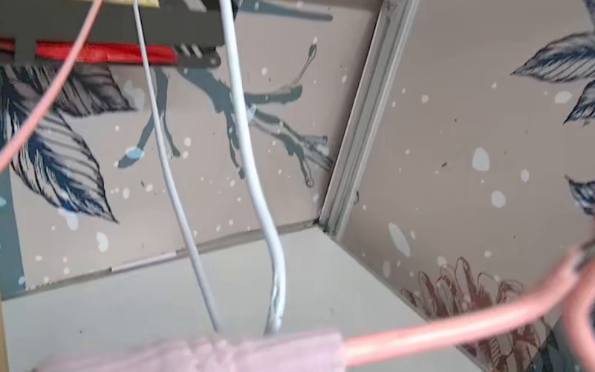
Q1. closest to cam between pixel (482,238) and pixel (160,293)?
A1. Pixel (160,293)

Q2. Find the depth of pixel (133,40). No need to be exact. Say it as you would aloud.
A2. Eighteen inches

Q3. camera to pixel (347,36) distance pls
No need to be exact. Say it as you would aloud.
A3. Thirty-four inches

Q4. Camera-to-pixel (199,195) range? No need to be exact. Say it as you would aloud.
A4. Thirty-two inches

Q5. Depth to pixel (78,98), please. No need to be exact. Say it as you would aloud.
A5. Twenty-five inches

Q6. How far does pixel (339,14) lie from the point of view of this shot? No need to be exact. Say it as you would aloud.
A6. Thirty-three inches

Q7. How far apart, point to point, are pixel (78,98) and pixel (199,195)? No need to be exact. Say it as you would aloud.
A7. Ten inches

